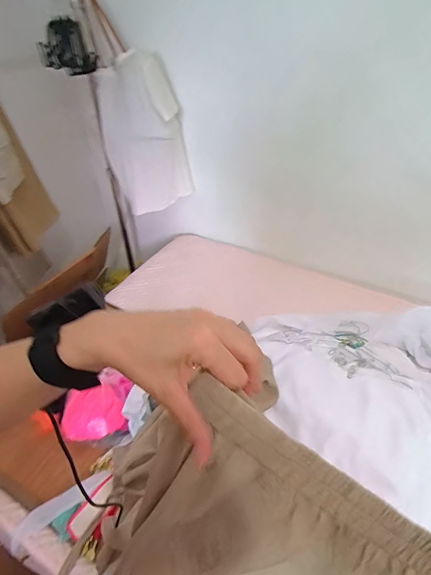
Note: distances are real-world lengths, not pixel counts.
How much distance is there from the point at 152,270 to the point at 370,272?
834 millimetres

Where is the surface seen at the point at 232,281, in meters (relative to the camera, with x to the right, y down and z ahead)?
(0.065, -0.025, 1.389)

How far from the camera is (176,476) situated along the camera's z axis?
1.009ft

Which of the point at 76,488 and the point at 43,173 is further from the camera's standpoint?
the point at 43,173

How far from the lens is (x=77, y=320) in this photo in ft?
1.000

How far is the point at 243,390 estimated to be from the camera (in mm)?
299

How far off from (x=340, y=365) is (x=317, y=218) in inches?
26.02

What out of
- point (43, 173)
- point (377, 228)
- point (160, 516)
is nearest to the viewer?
point (160, 516)

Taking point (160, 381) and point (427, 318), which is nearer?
point (160, 381)

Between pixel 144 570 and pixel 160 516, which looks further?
pixel 144 570

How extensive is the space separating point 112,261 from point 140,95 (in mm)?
785

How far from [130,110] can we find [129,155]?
154mm

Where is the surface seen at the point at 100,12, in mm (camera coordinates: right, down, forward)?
(-394, -942, 1235)

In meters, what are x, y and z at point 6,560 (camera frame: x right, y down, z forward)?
(-0.698, 0.914, 1.194)

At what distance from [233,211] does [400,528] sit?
4.597 ft

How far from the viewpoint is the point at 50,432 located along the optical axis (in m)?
0.908

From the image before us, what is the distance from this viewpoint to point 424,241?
1.155m

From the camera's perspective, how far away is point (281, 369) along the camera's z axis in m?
0.933

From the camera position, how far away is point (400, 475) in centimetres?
74.2

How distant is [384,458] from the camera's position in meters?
0.760

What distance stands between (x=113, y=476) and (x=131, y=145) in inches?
42.73

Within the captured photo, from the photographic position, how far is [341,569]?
280mm

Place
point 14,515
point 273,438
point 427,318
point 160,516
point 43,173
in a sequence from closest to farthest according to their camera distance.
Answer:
1. point 273,438
2. point 160,516
3. point 14,515
4. point 427,318
5. point 43,173
